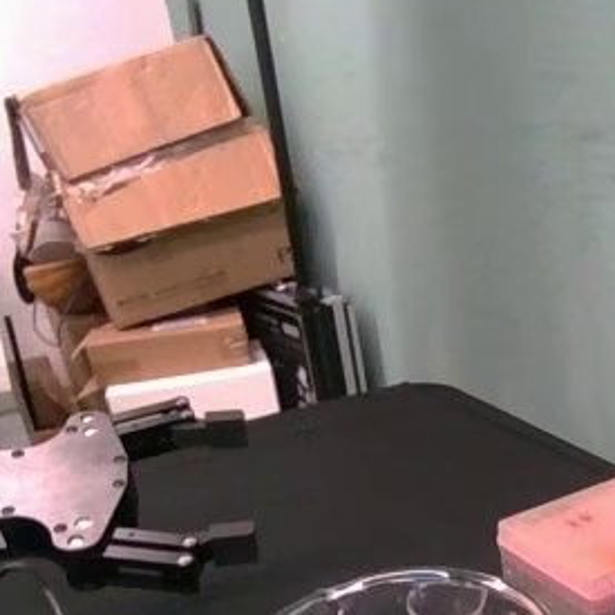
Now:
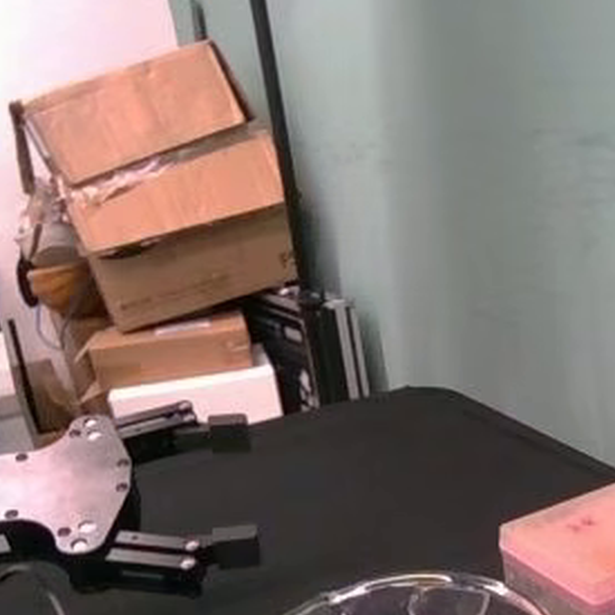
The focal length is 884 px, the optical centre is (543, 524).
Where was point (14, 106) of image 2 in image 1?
[10, 101]
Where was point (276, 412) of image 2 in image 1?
[273, 408]
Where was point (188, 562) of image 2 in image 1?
[186, 559]
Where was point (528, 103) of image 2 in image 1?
[526, 98]
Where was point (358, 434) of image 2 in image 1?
[356, 431]
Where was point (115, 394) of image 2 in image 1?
[112, 391]
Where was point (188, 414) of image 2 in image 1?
[185, 410]
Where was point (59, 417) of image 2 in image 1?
[56, 413]
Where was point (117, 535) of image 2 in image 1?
[114, 532]
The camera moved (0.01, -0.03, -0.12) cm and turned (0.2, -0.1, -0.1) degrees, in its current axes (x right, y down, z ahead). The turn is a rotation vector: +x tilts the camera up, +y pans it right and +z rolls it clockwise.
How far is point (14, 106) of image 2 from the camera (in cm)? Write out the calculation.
Same point in image 1: (10, 101)
Lens distortion: too large to triangulate
Depth ≈ 160.2 cm
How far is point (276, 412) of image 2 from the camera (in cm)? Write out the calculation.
Same point in image 1: (273, 408)
Lens distortion: small
Without the rotation = (273, 408) rotated by (-0.2, 0.1, 0.1) degrees = (275, 411)
Parallax in x = 275 - 276 = -1 px, too small to triangulate
Depth ≈ 180.9 cm
